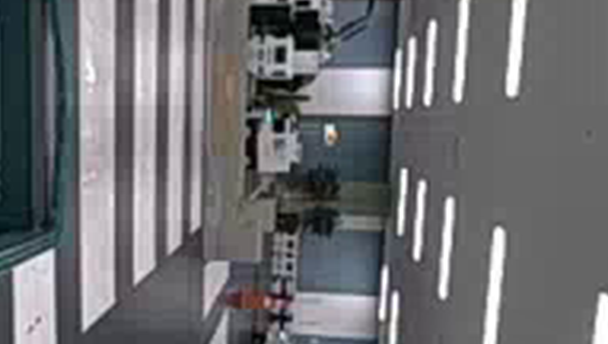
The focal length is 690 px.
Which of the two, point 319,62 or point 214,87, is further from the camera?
point 319,62

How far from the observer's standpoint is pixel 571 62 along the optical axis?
5.093m

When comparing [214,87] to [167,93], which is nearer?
[167,93]

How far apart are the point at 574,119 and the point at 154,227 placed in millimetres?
2830

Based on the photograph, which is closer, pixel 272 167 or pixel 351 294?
pixel 272 167

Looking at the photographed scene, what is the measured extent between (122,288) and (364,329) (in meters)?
9.441

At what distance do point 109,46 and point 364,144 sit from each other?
385.02 inches

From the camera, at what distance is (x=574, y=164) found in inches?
192.55

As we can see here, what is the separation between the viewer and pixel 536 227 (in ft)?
18.226

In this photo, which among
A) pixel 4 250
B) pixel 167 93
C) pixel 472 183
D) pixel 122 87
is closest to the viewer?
pixel 4 250

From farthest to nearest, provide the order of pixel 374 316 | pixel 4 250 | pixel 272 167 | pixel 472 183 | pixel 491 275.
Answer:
pixel 374 316 > pixel 272 167 > pixel 472 183 > pixel 491 275 > pixel 4 250

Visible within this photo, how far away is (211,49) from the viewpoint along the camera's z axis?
6567mm

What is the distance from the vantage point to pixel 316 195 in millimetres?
13041

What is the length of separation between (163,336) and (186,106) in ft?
5.929

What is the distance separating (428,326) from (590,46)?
541.9 centimetres

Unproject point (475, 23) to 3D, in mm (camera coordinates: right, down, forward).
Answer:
(1781, -1573, 8085)

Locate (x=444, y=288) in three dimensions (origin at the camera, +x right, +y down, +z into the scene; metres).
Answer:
(1.597, 1.381, 8.507)

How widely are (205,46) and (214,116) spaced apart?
0.787m

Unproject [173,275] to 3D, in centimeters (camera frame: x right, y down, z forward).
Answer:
(-100.1, 79.5, 520.6)

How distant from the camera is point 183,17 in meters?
5.274

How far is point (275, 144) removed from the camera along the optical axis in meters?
9.365

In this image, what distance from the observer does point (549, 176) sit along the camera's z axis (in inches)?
209.70

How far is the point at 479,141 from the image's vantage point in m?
7.621
